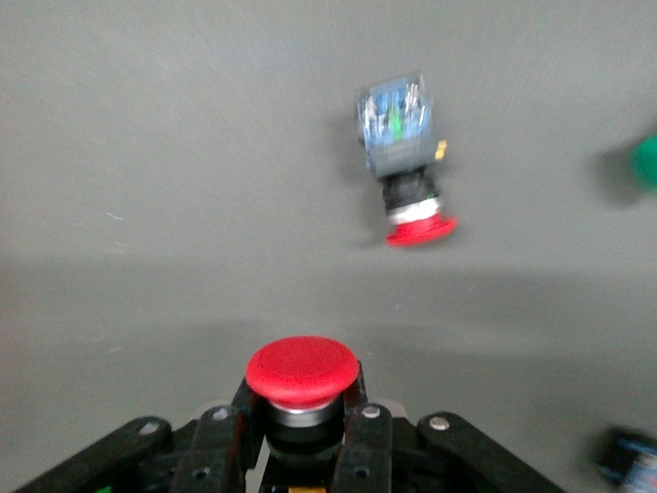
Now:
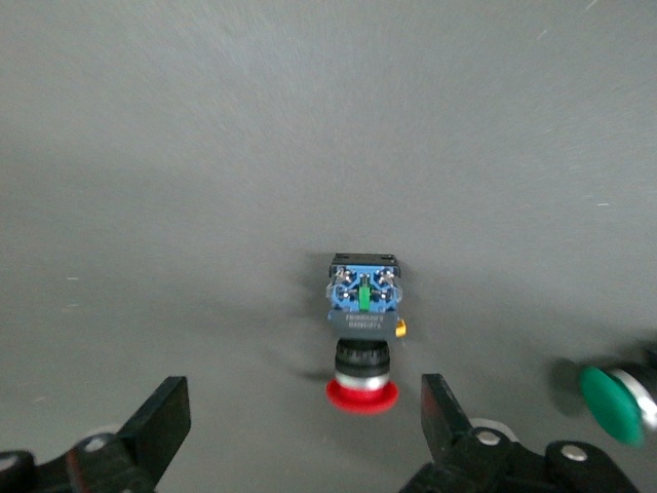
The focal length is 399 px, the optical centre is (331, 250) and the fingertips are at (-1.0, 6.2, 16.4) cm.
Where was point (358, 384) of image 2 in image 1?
[414, 212]
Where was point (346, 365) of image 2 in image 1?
[396, 202]
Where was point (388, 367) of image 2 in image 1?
[435, 190]
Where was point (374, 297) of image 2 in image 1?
[405, 124]
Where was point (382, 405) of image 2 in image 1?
[442, 229]
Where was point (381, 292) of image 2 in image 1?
[410, 116]
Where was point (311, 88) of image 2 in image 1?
out of view
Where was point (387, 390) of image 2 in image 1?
[443, 215]
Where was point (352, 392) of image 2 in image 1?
[410, 226]
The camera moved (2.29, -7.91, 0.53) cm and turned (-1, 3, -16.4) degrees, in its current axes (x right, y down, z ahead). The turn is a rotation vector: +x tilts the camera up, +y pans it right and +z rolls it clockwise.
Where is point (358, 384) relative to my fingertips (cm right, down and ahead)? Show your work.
In image 1: (414, 212)
Lens distortion: small
Corrected for the turn = (414, 212) rotated by (1, -3, 16.4) degrees = (401, 227)
Disparity in y = 227 − 384 = -157 px
Pixels from centre = 227 − 250 = -23 px
Depth = (focal length × move down − pixels from centre × move ahead) / disparity = (399 × (-7.91) − (-23) × 0.53) / (-157) = (-3156.09 − (-12.19)) / (-157) = -3143.9 / (-157) = 20.0 cm
Right of the camera = (x − centre x) × depth / focal length = (358 − 331) × 20.0 / 399 = 1.4 cm
Down from the camera = (y − centre y) × depth / focal length = (384 − 250) × 20.0 / 399 = 6.7 cm
Offset = (right, down, depth) − fingertips = (1.4, 6.7, 20.0) − (-1.0, 6.2, 16.4) = (2.4, 0.5, 3.6) cm
Between the fingers? no
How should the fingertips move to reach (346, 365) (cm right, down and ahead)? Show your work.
In image 1: (396, 202)
Lens distortion: small
Corrected for the turn = (396, 202) rotated by (1, -3, 16.4) degrees = (387, 213)
Disparity in y = 213 − 365 = -152 px
Pixels from centre = 213 − 250 = -37 px
Depth = (focal length × move down − pixels from centre × move ahead) / disparity = (399 × (-7.91) − (-37) × 0.53) / (-152) = (-3156.09 − (-19.61)) / (-152) = -3136.48 / (-152) = 20.6 cm
Right of the camera = (x − centre x) × depth / focal length = (346 − 331) × 20.6 / 399 = 0.8 cm
Down from the camera = (y − centre y) × depth / focal length = (365 − 250) × 20.6 / 399 = 5.9 cm
Offset = (right, down, depth) − fingertips = (0.8, 5.9, 20.6) − (-1.0, 6.2, 16.4) = (1.8, -0.3, 4.2) cm
Between the fingers? no
